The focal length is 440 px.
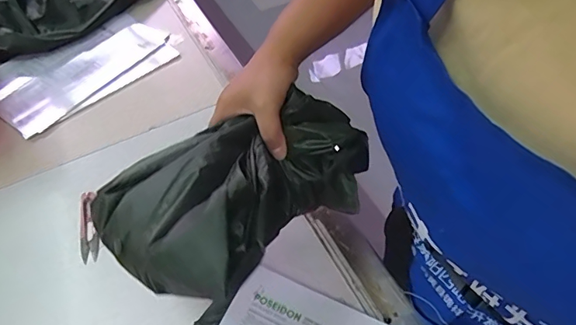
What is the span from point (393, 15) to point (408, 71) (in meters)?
0.031

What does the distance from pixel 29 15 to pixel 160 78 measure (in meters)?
0.312

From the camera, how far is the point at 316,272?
1.656ft

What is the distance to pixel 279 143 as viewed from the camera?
432mm

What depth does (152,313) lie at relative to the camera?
494 millimetres

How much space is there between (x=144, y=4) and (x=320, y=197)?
0.696m

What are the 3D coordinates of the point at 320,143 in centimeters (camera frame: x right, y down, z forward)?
(3.2, -1.8, 42.8)

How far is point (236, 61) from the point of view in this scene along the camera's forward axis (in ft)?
2.626

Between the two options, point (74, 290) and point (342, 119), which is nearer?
point (342, 119)

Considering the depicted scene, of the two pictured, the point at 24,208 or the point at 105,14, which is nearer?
the point at 24,208

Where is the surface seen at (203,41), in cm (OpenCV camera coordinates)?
(-15.9, -22.8, 84.1)

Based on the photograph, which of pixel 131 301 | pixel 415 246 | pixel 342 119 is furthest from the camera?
pixel 131 301

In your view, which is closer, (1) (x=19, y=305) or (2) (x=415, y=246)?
(2) (x=415, y=246)

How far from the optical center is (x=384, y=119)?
0.282 meters

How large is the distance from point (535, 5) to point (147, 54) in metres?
0.744

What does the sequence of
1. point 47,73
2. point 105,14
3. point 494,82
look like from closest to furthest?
point 494,82 < point 47,73 < point 105,14

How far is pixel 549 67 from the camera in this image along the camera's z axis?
17.6cm

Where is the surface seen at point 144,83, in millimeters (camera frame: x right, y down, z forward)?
(-249, -137, 773)

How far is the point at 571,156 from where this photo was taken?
16.3cm

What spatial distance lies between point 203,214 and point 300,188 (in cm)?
14.1

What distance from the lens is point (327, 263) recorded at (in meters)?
0.513

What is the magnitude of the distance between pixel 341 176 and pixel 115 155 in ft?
1.242

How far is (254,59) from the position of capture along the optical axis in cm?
45.2
